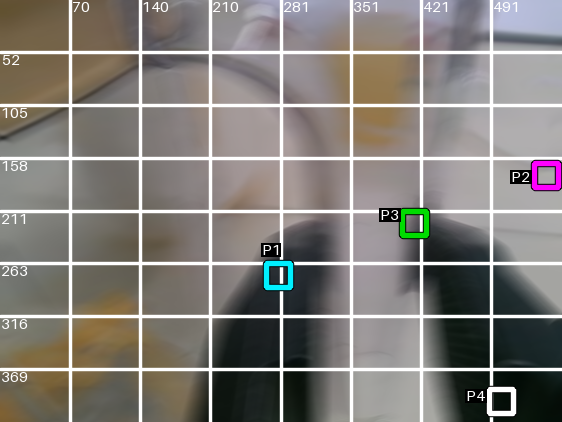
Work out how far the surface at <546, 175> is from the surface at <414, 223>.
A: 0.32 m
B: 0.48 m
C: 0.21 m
A
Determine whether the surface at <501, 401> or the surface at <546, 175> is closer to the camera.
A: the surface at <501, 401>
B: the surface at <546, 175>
A
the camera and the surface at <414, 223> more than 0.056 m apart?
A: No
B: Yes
B
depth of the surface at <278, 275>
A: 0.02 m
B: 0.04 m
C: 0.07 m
C
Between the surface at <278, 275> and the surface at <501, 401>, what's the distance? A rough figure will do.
0.04 m
